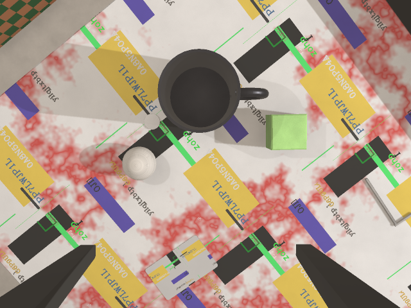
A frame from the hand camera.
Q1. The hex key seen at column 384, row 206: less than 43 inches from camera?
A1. yes

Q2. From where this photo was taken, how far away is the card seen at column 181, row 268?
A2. 19.8 inches

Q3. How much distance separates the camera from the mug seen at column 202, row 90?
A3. 18.7 inches

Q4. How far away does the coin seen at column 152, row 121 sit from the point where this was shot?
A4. 18.9 inches

